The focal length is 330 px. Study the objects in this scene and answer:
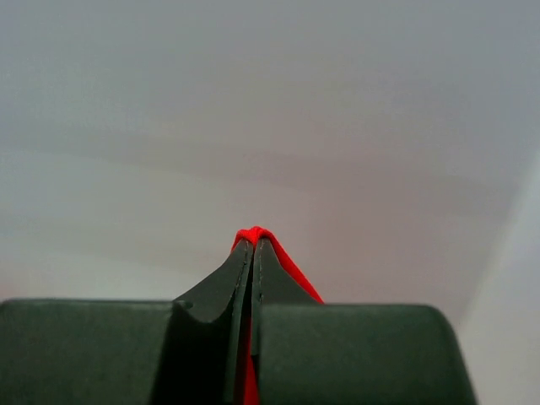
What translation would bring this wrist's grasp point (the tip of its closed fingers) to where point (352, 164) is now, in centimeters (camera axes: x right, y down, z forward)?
(12.2, -7.7, 31.5)

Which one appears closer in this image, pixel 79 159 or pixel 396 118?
pixel 396 118

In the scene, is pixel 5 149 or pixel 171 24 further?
pixel 5 149

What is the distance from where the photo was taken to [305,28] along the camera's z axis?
41.4cm

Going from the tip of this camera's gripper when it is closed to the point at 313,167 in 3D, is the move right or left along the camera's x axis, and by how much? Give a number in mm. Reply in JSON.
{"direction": "right", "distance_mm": 68}

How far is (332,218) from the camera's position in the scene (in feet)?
1.637

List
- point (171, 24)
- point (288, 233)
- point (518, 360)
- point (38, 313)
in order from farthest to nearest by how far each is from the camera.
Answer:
point (288, 233) → point (171, 24) → point (518, 360) → point (38, 313)

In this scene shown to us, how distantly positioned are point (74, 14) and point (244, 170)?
0.327 metres

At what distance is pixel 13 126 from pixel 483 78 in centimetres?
71.5

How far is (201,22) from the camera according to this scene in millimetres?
435

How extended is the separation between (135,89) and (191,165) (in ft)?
0.453

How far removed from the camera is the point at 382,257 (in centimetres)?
50.7

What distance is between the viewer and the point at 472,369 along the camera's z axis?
48.8 cm

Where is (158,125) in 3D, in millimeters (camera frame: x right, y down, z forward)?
(-171, -125, 502)

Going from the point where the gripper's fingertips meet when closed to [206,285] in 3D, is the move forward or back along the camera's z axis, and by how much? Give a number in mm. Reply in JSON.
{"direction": "back", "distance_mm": 59}

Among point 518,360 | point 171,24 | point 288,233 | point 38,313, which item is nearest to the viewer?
point 38,313

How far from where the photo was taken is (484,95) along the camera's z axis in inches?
15.77

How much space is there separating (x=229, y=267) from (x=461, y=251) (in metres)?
0.476

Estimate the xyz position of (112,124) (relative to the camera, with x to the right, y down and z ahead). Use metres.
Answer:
(-0.249, -0.131, 0.518)

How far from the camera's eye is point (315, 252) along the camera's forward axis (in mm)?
528

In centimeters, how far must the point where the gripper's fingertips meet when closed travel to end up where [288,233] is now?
37.8

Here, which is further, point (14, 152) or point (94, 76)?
point (14, 152)

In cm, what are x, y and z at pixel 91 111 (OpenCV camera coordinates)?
(-28.2, -15.1, 51.6)

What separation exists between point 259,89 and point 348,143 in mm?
142

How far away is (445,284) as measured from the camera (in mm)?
502

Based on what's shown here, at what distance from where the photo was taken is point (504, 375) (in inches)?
16.17

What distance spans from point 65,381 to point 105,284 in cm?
71.9
